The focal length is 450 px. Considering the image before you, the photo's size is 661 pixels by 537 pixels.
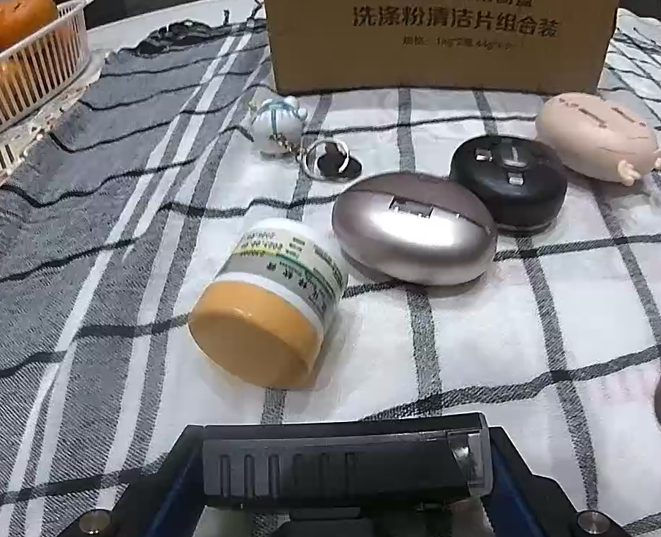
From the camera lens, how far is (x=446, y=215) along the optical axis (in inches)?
6.03

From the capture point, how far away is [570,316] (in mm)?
153

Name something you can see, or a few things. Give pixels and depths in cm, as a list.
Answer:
- keychain figurine [279,121]: 21.7 cm
- black round case [510,183]: 17.2 cm
- yellow-lidded jar [269,311]: 12.0 cm
- silver oval case [411,238]: 15.2 cm

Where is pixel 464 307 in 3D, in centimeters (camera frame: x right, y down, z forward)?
(4.9, 1.4, 16.0)

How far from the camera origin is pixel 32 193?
9.29 inches

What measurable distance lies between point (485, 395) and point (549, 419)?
23mm

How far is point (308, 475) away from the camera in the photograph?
94mm

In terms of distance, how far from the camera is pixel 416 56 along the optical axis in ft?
0.866

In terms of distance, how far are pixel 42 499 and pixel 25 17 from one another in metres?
0.409

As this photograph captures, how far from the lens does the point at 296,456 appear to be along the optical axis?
0.097m

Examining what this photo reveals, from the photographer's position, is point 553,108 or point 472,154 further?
point 553,108

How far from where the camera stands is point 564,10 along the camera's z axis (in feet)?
0.750

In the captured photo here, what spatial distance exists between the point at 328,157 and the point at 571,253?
12.4 cm

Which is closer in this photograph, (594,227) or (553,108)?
(594,227)

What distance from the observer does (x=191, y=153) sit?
0.809ft

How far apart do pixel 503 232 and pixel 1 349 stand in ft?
0.756

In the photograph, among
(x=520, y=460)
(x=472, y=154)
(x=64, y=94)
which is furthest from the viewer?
(x=64, y=94)

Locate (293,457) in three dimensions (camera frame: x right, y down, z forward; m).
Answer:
(-0.009, 0.043, 0.096)
